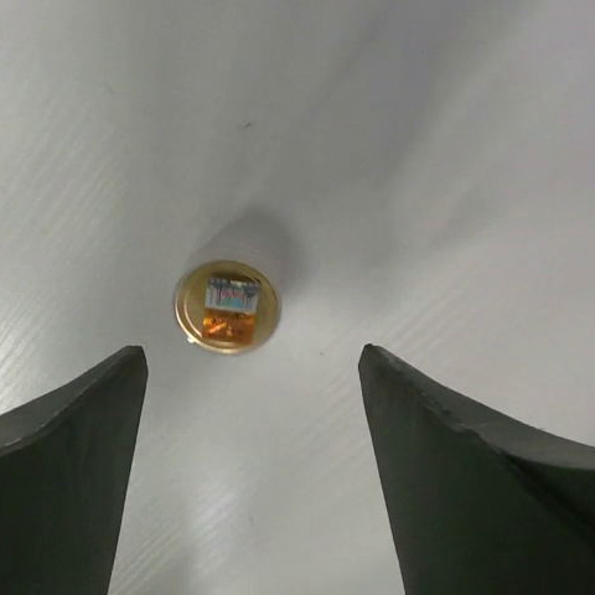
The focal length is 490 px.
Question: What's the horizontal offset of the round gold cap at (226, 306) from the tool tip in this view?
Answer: 0.9 cm to the left

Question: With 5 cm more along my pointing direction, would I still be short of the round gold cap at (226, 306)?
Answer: No

